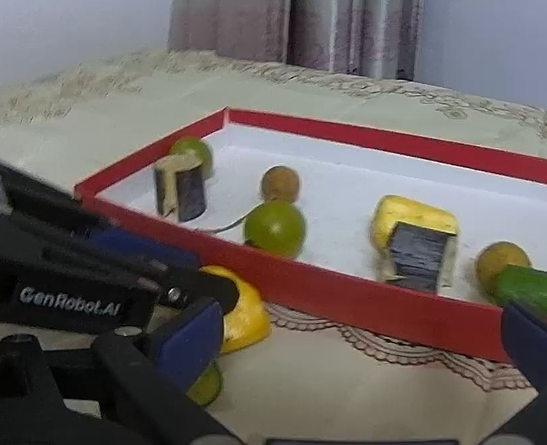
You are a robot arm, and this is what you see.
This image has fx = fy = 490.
Query: Next, the distance between point x=521, y=200 and point x=256, y=82. I need it in centimeters.
Result: 40
Query: how far behind point x=138, y=170, depth-wise, is point x=58, y=84 in centimeters?
Result: 30
Query: Checking: how far is point x=355, y=42 from my camera right now in centimeters?
Result: 110
Query: By what amount is point x=307, y=279 deeper than point x=532, y=295 in centimeters?
Result: 3
Query: how far away is point x=256, y=82 from the camera in this shot
I need it in centimeters.
Result: 63
